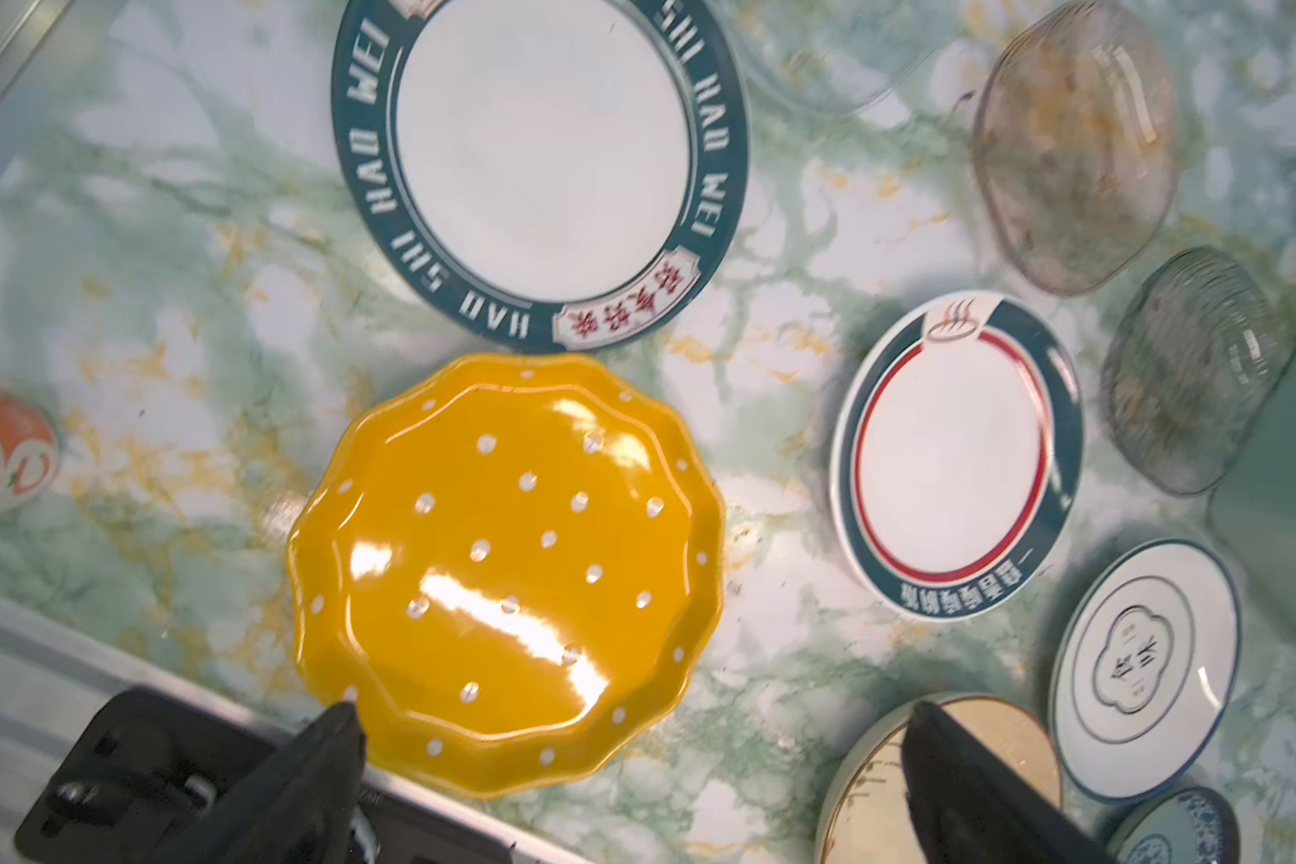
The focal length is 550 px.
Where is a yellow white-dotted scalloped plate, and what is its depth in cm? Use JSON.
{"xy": [505, 543], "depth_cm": 27.3}
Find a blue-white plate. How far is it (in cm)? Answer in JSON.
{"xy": [1173, 845], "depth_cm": 43.9}
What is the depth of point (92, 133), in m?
0.217
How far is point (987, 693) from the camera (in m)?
0.373
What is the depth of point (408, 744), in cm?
26.4
